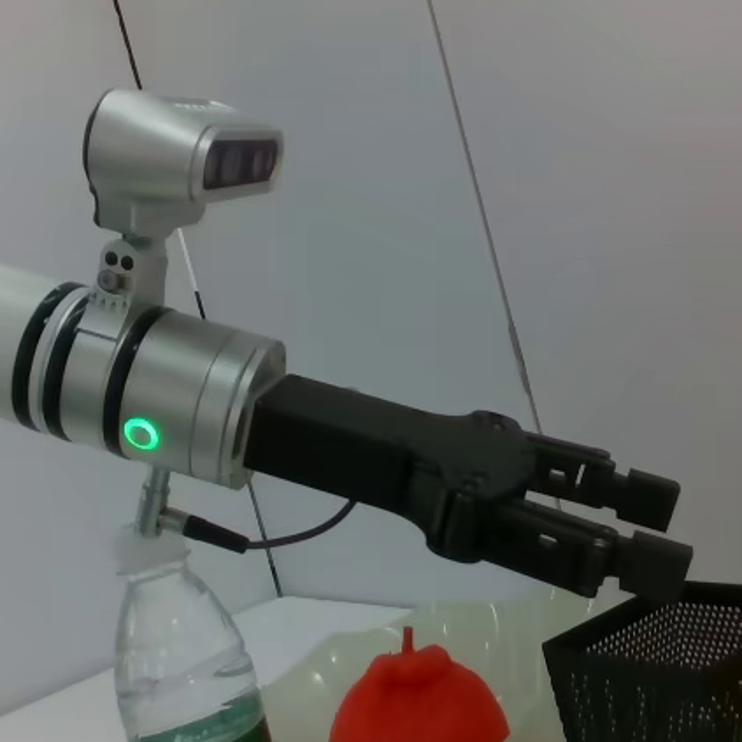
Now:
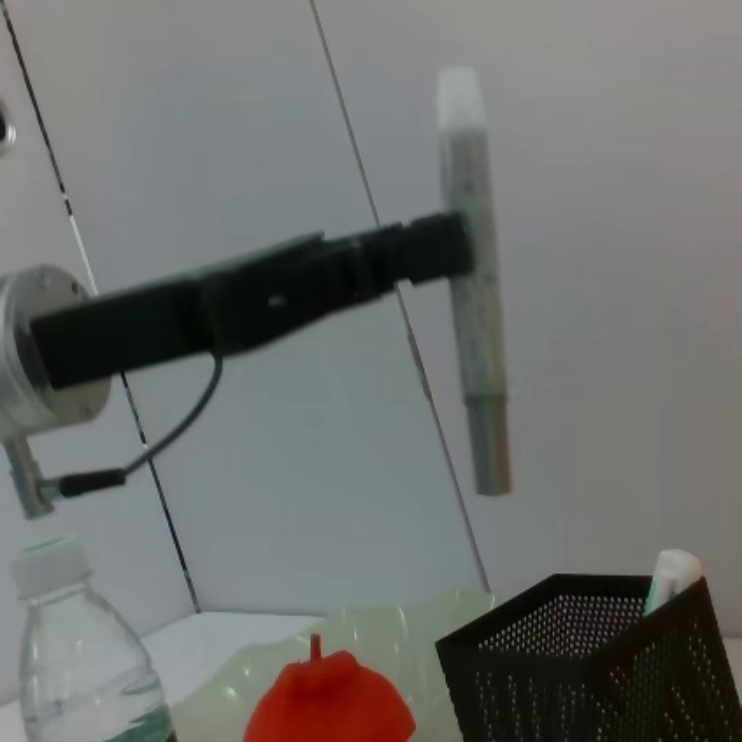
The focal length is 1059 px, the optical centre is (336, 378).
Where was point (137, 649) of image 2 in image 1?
[231, 631]
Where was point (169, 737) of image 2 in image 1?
[260, 722]
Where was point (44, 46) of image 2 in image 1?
[153, 27]
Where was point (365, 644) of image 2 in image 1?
[455, 639]
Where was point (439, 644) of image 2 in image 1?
[545, 646]
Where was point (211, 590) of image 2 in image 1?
[295, 575]
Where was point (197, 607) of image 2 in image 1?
[280, 591]
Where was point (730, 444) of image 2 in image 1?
out of view
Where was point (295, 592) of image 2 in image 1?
[382, 582]
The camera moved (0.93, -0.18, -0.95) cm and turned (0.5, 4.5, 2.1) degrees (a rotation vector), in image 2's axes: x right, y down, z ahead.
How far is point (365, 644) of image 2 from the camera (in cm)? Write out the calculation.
In image 1: (455, 639)
Lens distortion: small
Without the rotation = (455, 639) rotated by (-0.5, -4.5, -2.1) degrees = (381, 644)
Disparity in x = 381 - 365 = 16 px
Pixels from centre = 381 - 336 = 45 px
Depth = (focal length * move right - pixels from centre * move ahead) / disparity = (1059 * 0.93 - 45 * (-0.95)) / 16 = (984.87 - (-42.75)) / 16 = 1027.62 / 16 = 64.2 cm
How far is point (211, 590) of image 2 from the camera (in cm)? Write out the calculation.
In image 1: (295, 575)
Lens distortion: small
Without the rotation = (295, 575) rotated by (-0.5, -4.5, -2.1) degrees = (219, 589)
Disparity in x = 219 - 211 = 8 px, too small to triangulate
Depth: about 101.4 cm
